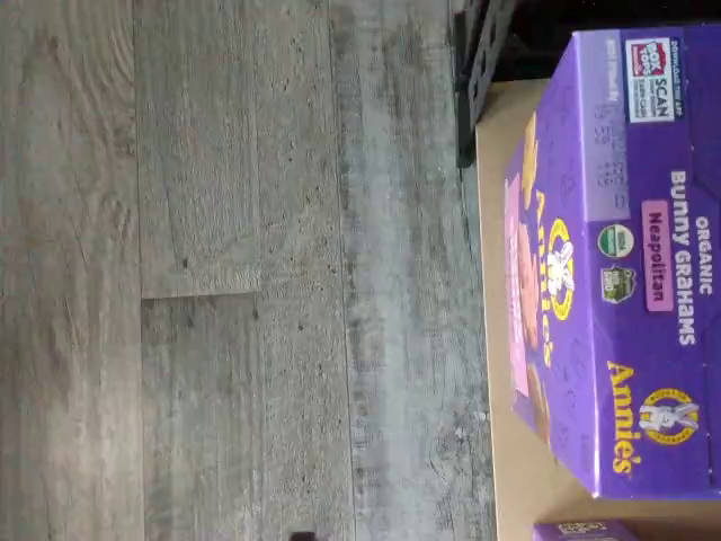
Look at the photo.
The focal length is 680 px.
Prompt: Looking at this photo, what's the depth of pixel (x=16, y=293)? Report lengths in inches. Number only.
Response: 19.1

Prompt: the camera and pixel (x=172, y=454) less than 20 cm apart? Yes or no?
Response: No.

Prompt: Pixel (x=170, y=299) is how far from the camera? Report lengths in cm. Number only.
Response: 48.0

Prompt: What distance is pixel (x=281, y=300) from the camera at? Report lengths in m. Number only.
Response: 0.477

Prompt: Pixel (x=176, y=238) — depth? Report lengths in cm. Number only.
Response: 48.4

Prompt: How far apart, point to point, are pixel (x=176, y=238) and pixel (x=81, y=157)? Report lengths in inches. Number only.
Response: 3.6

